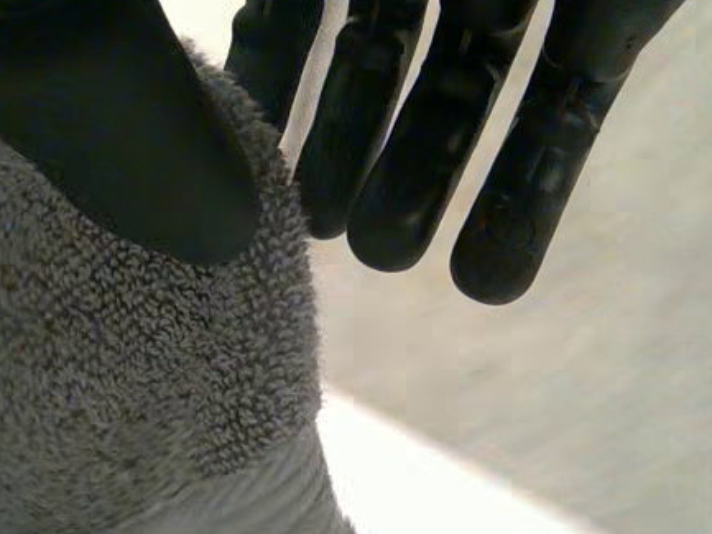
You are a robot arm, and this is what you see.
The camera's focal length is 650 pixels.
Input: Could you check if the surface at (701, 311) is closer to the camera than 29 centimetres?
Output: No.
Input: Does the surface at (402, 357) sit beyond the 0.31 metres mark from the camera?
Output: Yes.
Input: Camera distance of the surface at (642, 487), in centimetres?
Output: 54.8 centimetres.
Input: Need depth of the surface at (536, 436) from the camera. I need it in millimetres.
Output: 610 millimetres.
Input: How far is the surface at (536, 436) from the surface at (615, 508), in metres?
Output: 0.087 metres.
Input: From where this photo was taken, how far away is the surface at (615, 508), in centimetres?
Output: 55.9 centimetres.
